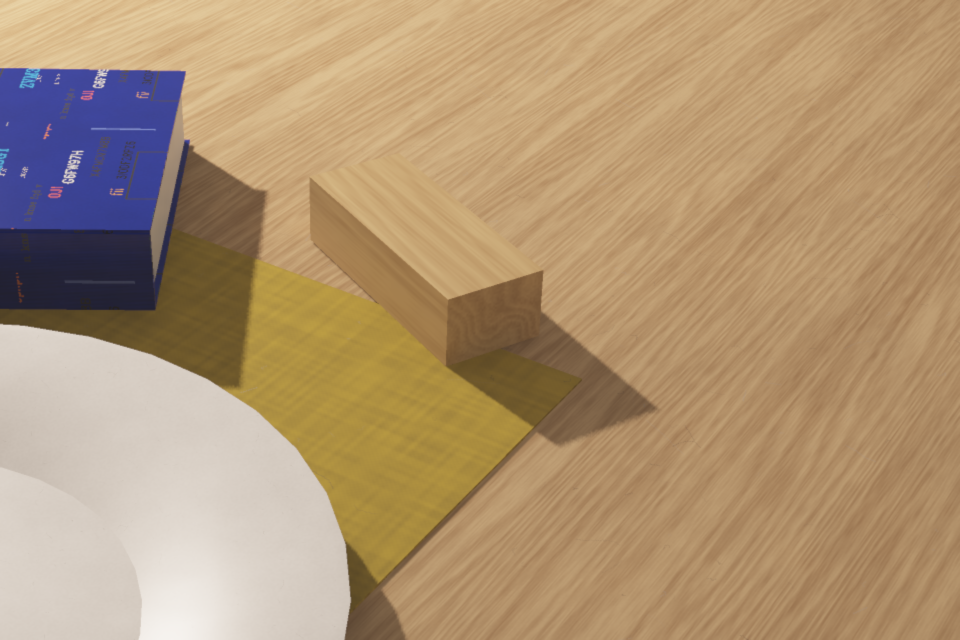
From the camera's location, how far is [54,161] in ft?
1.909

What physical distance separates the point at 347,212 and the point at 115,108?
104 millimetres

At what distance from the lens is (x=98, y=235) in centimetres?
54.6

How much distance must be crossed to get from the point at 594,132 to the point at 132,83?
0.177m

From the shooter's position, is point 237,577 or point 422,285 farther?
point 422,285

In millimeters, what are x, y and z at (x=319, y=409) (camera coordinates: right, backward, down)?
(-48, -521, 27)

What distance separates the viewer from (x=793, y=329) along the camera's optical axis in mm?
569

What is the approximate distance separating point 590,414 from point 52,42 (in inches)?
12.95

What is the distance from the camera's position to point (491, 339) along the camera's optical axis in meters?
0.547

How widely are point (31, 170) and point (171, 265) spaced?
2.16 inches

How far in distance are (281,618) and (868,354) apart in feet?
0.740

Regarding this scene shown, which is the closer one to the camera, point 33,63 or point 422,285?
point 422,285

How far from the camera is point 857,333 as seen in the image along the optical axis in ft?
1.864

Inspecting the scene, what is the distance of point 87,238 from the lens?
546mm

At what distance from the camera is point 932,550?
0.478 m

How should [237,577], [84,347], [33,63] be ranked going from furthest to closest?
[33,63] > [84,347] > [237,577]

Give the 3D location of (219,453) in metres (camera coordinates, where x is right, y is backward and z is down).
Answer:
(-0.071, -0.480, 0.037)

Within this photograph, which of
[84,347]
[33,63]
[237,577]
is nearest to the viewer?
[237,577]

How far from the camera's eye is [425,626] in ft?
1.462

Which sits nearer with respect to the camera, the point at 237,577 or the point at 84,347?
the point at 237,577

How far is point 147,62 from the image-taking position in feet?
2.357

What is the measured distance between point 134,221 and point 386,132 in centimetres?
14.9

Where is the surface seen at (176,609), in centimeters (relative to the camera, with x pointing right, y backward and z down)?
(-7.6, -43.6, 7.2)
